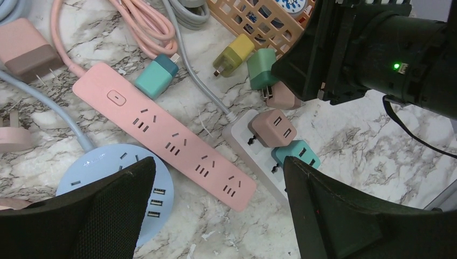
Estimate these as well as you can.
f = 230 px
Using the usual image convention with the origin at the top-left corner, which has a greater row index: the blue round socket hub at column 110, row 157 or the long pink power strip?
the blue round socket hub

In a Ken Burns effect going from the green plug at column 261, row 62 to the long pink power strip, does the view drift right or left?
left

If I'm facing the camera, should I look to my left or right of the green plug to find the long pink power strip?
right

With 12 o'clock as straight ahead, which is closer to the direction of the blue round socket hub for a viewer in front of the camera looking back at it: 9 o'clock or 3 o'clock?
3 o'clock

If a horizontal line sweeps down the photo from its top edge, which would it touch first, the green plug or the blue round socket hub?
the green plug

